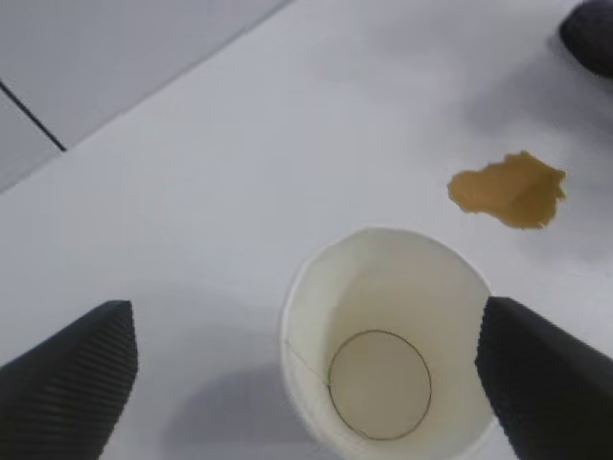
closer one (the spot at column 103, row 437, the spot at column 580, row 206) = the spot at column 103, row 437
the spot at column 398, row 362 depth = 30 cm
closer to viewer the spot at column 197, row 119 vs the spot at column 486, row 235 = the spot at column 486, row 235
